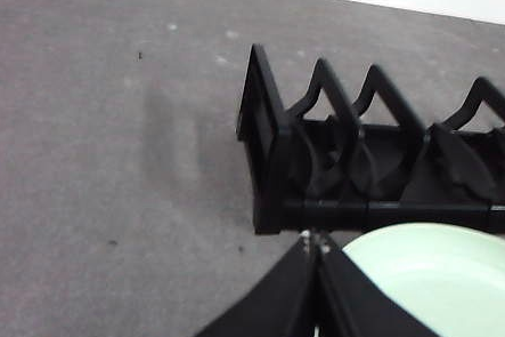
Up or down in my own frame, to aim at the green plate at (478, 304)?
down
am i left of the rack at (271, 144)
Reply YES or NO.
NO
How far to the left or right of where the gripper is pointing is the green plate at (478, 304) (mm)?
right 99
Along the approach axis only, how far from the fingertips to the green plate at (478, 304) (mm)? Leave out the unit.
159
how far in front of the tool tip is the rack at (271, 144), along the approach
Measure in mm. Leave out the unit.
175
